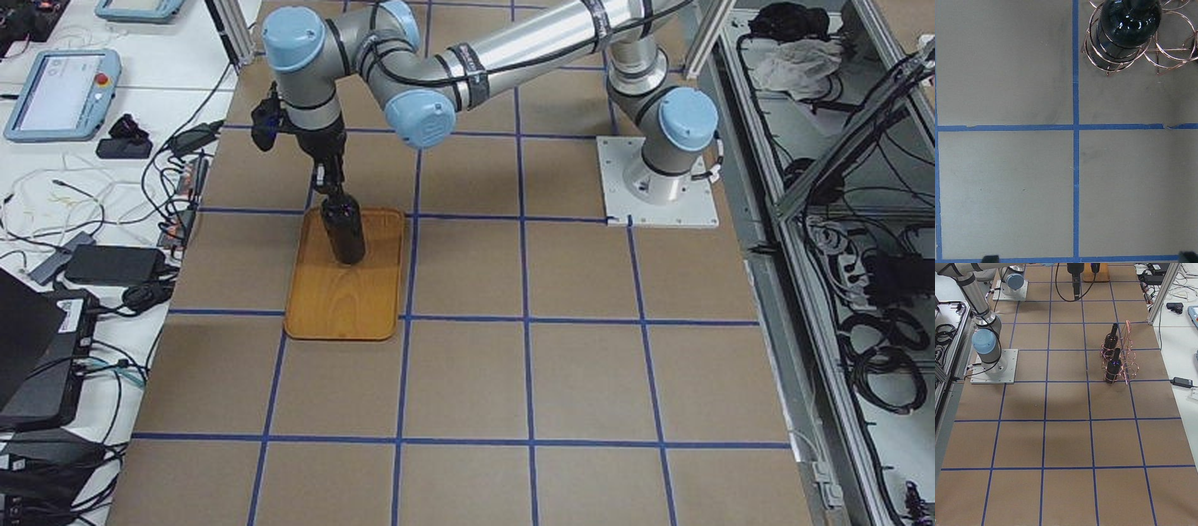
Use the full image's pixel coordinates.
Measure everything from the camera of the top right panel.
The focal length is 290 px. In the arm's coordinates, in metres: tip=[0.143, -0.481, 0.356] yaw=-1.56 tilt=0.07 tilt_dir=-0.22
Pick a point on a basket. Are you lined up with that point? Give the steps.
Basket: at (1166, 54)
Where the gripper would land: (1069, 179)
Offset right in the picture ≈ 0.156 m
Offset up in the picture ≈ 0.203 m
Picture right, in the arm's axes = (cos(yaw), sin(yaw)) = (cos(-1.56), sin(-1.56)) = (0.011, -1.000)
Picture up, in the arm's axes = (-sin(yaw), cos(yaw)) = (1.000, 0.011)
Move = offset right × picture right + offset up × picture up = 0.156 × (0.011, -1.000) + 0.203 × (1.000, 0.011) = (0.205, -0.154) m
Goal = tip + move = (0.143, -0.481) + (0.205, -0.154) = (0.348, -0.635) m
Length of the move = √(0.205² + (-0.154)²) = 0.256 m
Lined up (within 0.02 m)? 0.256 ≥ 0.02, so no
